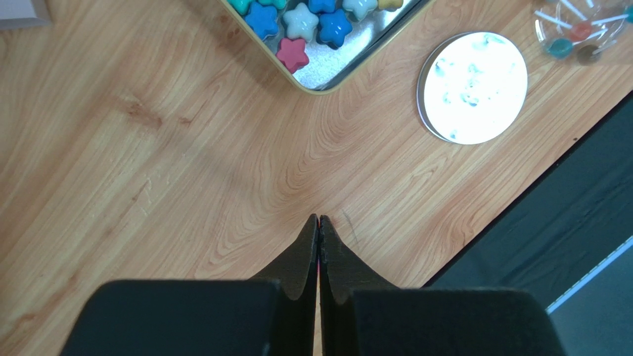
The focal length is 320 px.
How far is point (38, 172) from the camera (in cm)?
24.1
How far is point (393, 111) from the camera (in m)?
0.26
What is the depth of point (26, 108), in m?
0.23
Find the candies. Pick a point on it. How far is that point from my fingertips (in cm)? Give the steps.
Where the fingertips would meet: at (319, 222), depth: about 14.9 cm
Candies: at (301, 22), depth: about 21.5 cm
Ahead = object depth - fingertip depth = 21.5 - 14.9 = 6.6 cm
Right of the fingertips: about -1.2 cm
Down from the fingertips: about -12.5 cm
Total distance = sqrt(ahead^2 + right^2 + down^2) = sqrt(6.6^2 + (-1.2)^2 + (-12.5)^2) = 14.2 cm
